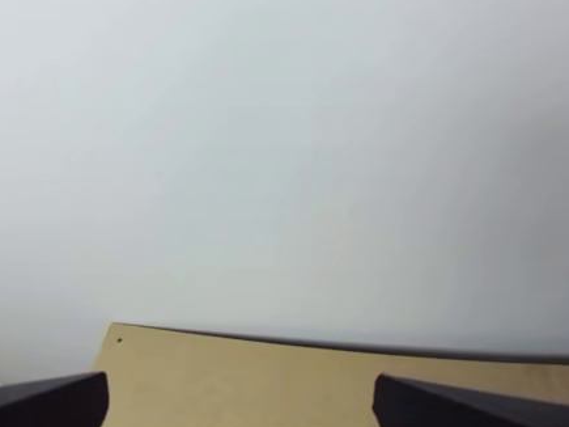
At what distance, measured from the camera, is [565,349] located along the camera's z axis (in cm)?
54.9

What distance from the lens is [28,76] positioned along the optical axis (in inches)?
14.25

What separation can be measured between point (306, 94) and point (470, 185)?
0.573 ft

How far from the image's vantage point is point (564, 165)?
0.37m

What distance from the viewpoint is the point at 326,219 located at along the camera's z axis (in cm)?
44.6

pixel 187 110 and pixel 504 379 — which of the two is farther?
pixel 504 379

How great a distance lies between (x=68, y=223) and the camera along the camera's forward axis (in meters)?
0.48

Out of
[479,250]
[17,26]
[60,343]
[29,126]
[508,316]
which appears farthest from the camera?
[60,343]

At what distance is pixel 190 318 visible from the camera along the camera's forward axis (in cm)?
57.2

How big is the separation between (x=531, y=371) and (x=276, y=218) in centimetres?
40.8

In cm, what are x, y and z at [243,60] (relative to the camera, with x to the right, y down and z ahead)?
(-3.0, -12.3, 34.8)

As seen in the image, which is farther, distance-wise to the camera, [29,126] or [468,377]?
[468,377]

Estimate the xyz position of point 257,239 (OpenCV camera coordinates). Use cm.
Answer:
(-2.8, 2.6, 47.0)

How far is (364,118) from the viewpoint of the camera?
37.2 cm

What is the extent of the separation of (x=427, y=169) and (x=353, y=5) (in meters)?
0.16

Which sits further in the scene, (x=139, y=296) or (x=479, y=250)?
(x=139, y=296)

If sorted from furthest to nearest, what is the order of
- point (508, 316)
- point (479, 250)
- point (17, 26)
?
point (508, 316) > point (479, 250) > point (17, 26)

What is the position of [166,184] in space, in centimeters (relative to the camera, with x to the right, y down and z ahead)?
(-11.4, -3.0, 43.4)

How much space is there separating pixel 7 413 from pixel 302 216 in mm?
397

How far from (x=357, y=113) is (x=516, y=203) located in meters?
0.19

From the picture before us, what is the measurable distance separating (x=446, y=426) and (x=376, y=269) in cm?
41.6

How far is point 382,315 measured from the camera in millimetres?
534

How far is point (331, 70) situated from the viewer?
347mm
